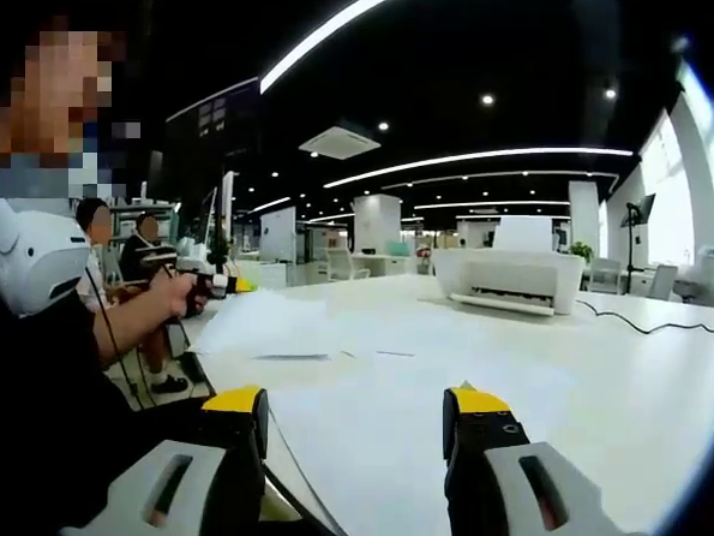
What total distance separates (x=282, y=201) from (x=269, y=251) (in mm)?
2543

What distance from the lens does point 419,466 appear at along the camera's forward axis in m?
0.13

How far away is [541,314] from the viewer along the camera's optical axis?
0.48m

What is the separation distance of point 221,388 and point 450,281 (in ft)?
2.02

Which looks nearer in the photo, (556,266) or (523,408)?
(523,408)

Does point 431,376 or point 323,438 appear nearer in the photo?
point 323,438

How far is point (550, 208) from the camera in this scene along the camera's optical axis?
4.80 metres

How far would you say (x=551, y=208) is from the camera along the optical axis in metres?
4.78

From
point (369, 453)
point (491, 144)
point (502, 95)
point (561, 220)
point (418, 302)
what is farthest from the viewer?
point (561, 220)

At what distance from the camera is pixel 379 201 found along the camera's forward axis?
17.509 ft

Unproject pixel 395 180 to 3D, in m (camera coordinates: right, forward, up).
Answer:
(0.842, 5.293, 1.916)

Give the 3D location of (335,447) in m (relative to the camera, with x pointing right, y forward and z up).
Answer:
(-0.016, 0.150, -0.131)

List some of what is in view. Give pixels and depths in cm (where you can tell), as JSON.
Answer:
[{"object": "white printer", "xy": [507, 279], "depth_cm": 57.4}, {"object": "dark cable", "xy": [660, 327]}]

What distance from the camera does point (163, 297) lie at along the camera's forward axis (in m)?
0.38

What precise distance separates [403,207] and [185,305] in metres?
5.58

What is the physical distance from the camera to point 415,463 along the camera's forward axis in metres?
0.13

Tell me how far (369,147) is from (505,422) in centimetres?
403.6

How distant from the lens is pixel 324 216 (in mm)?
5498
